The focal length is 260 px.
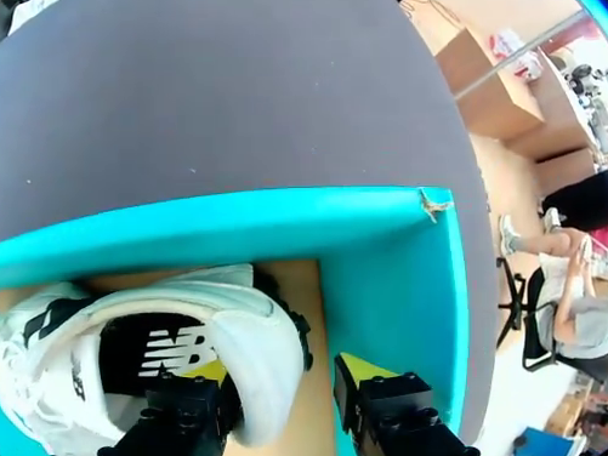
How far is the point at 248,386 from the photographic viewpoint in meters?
0.068

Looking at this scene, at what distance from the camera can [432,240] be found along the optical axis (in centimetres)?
7.4

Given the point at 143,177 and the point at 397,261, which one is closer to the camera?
the point at 397,261

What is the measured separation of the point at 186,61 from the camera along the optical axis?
0.203 meters

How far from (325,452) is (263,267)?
0.188 m

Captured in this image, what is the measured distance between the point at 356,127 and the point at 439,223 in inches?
7.39

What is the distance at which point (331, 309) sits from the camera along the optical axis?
6.98 inches

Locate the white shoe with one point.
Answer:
(208,324)

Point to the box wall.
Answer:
(391, 277)

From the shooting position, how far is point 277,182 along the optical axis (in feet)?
0.668

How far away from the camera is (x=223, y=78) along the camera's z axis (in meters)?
0.209

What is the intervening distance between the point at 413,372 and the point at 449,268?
0.140 ft

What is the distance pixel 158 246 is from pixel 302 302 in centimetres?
14.2

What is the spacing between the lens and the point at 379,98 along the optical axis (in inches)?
9.70

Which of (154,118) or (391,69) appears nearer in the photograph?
(154,118)

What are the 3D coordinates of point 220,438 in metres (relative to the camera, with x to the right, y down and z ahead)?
(-0.027, 0.069, 0.060)

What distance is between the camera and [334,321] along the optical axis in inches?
6.80

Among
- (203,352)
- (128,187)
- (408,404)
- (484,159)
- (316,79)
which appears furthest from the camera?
(484,159)

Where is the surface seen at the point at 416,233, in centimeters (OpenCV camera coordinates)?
(3.8, 0.1, 8.1)
